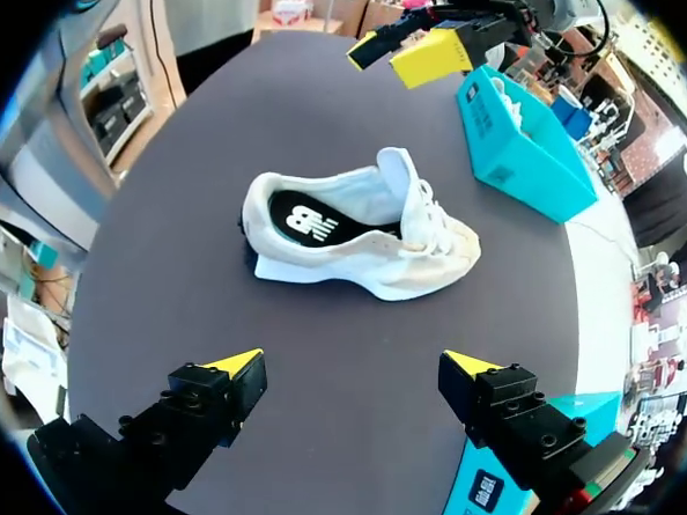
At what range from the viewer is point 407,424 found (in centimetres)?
24.1

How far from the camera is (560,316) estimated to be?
1.098 feet

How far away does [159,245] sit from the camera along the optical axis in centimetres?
26.8

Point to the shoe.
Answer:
[362,229]

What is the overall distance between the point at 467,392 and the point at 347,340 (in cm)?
21.0

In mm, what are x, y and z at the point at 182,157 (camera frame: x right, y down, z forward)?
(-275, -171, 323)

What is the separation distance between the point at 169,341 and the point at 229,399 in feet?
0.803

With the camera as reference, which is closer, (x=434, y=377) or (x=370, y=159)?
(x=434, y=377)

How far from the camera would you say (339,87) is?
0.446 m

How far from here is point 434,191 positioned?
0.371m

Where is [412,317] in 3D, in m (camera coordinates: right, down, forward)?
(0.086, 0.075, 0.291)

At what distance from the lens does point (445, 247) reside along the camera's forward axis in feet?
0.822

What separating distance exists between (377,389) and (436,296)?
0.143 meters

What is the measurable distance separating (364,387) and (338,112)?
1.492 feet

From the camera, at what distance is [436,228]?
0.241 meters

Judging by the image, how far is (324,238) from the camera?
24.4 cm

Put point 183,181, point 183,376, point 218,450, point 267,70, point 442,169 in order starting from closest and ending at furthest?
point 183,376 < point 218,450 < point 183,181 < point 442,169 < point 267,70

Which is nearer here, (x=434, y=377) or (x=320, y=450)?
(x=320, y=450)
